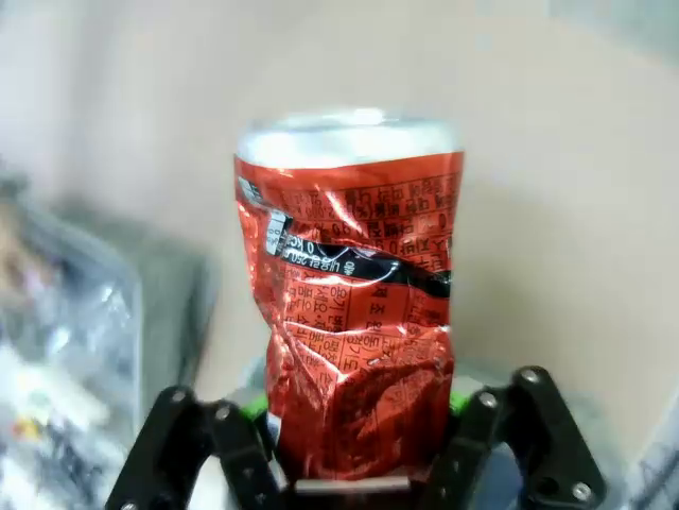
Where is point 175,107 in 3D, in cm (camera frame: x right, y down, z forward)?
(-17.2, -16.2, 35.8)

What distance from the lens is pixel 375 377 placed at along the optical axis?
9.0 cm

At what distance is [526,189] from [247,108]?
0.831 ft

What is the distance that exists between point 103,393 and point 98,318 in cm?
9.6

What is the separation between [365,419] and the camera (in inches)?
3.57

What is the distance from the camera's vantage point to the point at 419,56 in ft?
0.929

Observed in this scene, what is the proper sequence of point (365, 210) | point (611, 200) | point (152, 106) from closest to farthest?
1. point (365, 210)
2. point (611, 200)
3. point (152, 106)

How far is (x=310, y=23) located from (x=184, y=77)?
14.6 cm

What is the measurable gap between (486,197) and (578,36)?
17.0 cm

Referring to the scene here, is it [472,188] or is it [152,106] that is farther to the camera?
[152,106]

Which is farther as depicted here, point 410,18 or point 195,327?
point 195,327

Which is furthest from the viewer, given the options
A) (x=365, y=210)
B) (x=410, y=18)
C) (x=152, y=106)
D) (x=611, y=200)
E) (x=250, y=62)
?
(x=152, y=106)

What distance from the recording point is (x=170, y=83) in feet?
1.173

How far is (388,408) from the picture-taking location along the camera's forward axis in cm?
9.2

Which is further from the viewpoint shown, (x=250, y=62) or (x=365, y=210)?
(x=250, y=62)

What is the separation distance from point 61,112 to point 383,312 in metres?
0.578

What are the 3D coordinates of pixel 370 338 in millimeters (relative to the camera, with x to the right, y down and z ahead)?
(7, 18, 91)

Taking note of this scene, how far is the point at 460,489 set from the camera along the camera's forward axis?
7.2 centimetres

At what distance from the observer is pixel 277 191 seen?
0.310 feet

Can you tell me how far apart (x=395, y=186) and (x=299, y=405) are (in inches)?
2.35

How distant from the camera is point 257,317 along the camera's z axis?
35.2 cm

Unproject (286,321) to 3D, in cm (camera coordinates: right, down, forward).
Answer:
(-1.3, 1.5, 9.6)

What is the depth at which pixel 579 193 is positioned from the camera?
10.16 inches
